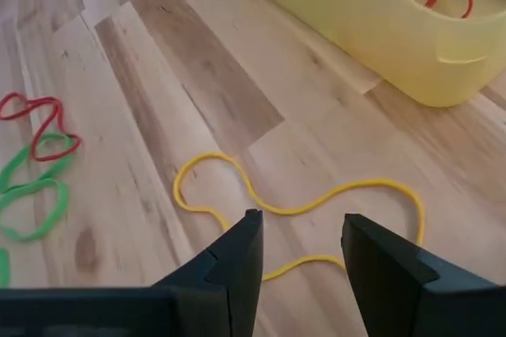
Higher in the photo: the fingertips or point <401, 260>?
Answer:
The fingertips
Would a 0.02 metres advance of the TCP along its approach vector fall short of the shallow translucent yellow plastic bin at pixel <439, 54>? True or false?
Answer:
True
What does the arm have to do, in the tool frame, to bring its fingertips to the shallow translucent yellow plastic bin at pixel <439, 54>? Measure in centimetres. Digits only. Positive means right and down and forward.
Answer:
[5.3, -5.7, 3.2]
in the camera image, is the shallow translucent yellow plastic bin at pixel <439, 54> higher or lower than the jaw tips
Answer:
Higher
